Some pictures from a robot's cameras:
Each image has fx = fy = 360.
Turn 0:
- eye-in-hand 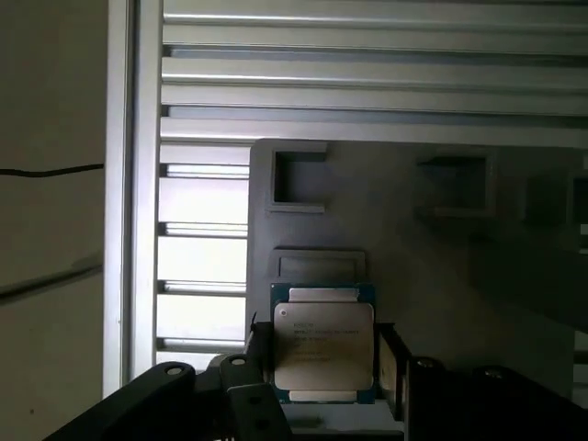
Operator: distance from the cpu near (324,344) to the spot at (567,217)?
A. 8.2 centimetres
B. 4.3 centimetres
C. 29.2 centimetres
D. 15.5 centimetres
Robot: D
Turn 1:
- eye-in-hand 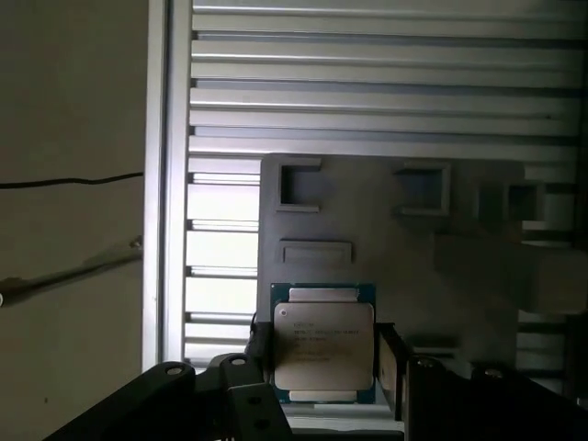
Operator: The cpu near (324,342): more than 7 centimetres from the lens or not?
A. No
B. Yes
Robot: B
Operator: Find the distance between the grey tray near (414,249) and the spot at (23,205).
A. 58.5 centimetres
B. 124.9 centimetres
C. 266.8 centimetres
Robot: B
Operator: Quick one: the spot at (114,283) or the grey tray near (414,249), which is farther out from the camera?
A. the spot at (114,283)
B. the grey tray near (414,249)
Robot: A
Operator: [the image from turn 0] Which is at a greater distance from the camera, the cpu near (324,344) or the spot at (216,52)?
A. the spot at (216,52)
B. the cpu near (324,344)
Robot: A
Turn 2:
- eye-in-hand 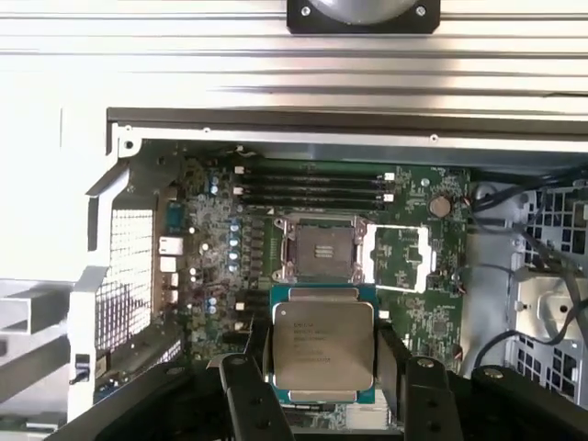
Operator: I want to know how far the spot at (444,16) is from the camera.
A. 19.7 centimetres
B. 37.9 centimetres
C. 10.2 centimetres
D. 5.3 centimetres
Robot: B
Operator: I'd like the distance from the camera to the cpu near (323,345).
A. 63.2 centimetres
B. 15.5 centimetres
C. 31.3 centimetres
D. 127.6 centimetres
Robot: B
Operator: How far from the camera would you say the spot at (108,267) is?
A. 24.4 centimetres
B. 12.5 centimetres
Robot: A
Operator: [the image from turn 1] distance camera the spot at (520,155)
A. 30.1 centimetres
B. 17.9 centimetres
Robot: A
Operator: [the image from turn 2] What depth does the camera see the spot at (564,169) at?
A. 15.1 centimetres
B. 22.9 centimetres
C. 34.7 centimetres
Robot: C
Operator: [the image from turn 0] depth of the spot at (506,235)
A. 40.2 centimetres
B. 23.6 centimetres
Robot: B
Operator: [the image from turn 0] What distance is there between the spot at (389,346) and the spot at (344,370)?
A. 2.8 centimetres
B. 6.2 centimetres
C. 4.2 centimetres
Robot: A
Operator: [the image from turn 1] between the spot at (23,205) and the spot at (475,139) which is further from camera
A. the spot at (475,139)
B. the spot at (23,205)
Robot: B
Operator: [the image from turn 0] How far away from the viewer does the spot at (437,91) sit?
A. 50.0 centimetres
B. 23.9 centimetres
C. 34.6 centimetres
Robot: B
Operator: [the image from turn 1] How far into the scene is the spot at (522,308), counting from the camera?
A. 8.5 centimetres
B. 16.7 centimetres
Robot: B
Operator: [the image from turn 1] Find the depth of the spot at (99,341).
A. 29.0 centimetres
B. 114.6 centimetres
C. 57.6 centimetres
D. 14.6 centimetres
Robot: B
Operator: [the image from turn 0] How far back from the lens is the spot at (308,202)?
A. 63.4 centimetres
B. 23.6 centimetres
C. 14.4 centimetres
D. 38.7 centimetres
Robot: B
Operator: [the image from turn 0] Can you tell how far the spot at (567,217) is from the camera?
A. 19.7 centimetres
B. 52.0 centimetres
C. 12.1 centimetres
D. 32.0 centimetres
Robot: A
